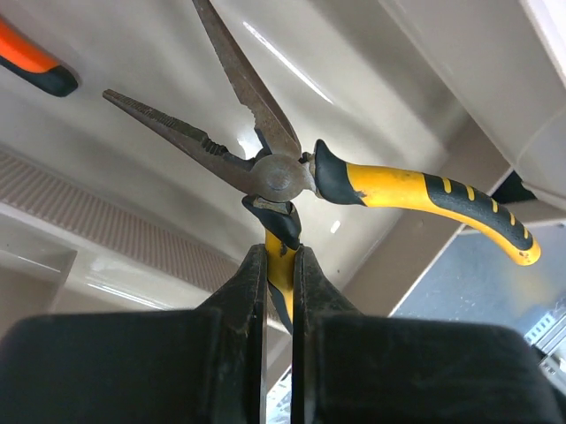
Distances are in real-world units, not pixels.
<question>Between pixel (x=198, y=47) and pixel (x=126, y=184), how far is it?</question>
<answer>0.068 meters</answer>
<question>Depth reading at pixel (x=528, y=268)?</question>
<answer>0.526 meters</answer>
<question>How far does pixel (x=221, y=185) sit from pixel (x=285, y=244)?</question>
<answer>0.060 meters</answer>
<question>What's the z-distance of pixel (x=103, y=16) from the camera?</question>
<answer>0.130 meters</answer>
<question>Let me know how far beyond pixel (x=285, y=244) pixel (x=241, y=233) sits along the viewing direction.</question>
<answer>0.059 meters</answer>
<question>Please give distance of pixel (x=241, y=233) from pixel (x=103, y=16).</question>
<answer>0.114 meters</answer>
